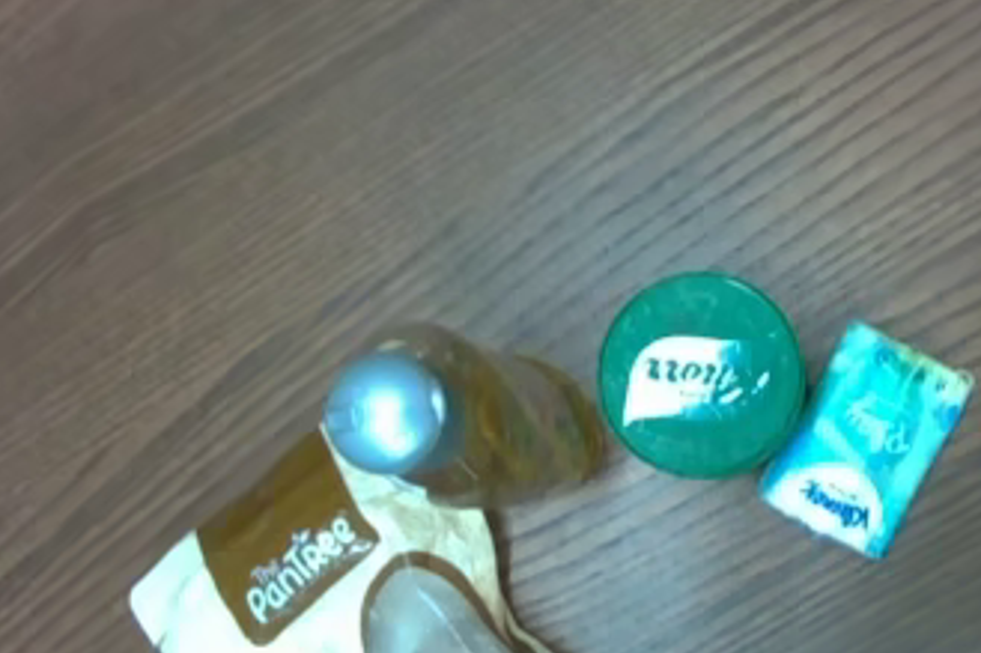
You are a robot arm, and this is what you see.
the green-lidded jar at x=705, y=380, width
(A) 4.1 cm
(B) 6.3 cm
B
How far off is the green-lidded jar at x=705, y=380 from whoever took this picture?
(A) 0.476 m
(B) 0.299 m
B
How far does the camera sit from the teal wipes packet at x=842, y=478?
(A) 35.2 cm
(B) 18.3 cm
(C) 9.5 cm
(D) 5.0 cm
A
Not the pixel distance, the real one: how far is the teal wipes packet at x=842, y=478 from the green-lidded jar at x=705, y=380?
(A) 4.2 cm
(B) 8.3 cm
B
